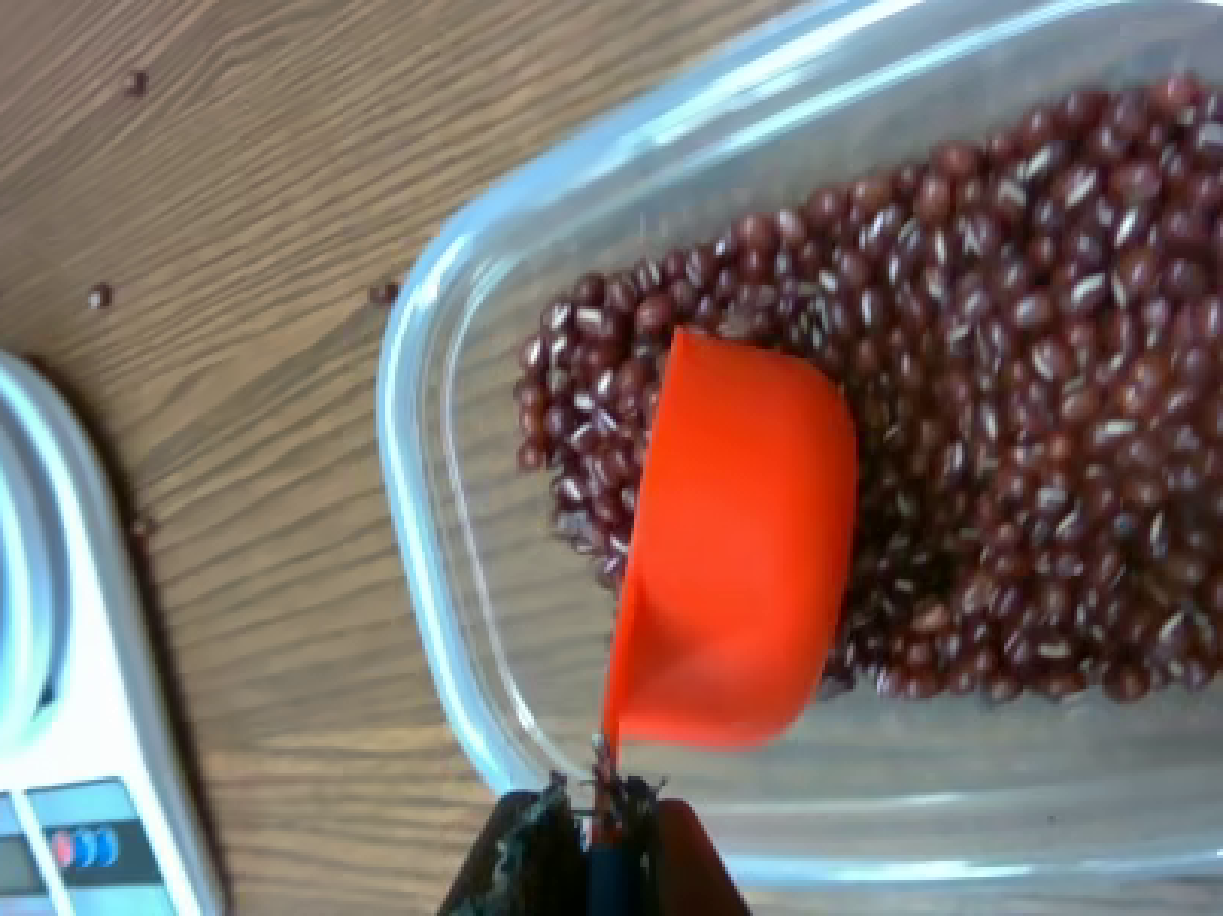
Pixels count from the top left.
I'm curious how long the orange scoop @ (738, 556) is.
approx. 57 mm
Estimate depth: the orange scoop @ (738, 556).
approx. 129 mm
